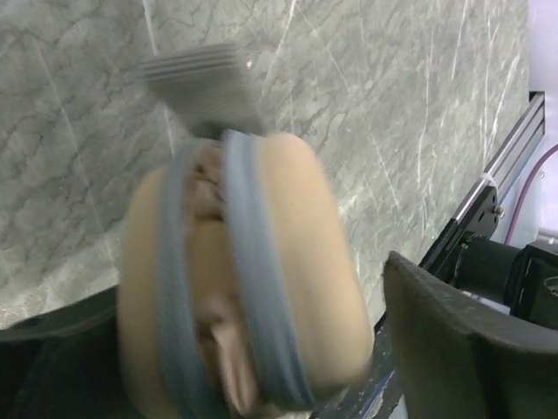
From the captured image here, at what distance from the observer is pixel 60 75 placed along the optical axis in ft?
0.481

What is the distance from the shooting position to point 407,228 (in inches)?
13.27

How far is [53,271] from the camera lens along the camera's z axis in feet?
0.524

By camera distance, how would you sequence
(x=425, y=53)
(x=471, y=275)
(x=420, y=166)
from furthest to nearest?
1. (x=471, y=275)
2. (x=420, y=166)
3. (x=425, y=53)

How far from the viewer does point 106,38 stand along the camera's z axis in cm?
15.3

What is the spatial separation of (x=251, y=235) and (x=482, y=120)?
0.401 m

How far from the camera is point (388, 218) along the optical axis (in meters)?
0.313

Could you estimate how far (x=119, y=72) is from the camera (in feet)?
0.522

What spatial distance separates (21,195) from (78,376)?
10.4 centimetres

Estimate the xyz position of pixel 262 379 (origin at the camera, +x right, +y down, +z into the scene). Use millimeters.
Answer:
(-3, 35, 78)

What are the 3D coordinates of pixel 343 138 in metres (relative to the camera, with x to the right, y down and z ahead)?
(0.045, -0.049, 0.256)

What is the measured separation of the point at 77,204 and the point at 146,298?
0.096 metres

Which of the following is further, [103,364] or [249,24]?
[249,24]

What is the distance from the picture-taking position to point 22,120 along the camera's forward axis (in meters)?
0.142

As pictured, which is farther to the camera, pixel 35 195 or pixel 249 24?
pixel 249 24

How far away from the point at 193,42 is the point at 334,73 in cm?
9.7

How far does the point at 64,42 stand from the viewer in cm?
14.5

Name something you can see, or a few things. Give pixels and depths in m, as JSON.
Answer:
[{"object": "umbrella", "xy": [217, 336], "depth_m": 0.078}, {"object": "grey zip", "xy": [249, 227], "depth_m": 0.083}]
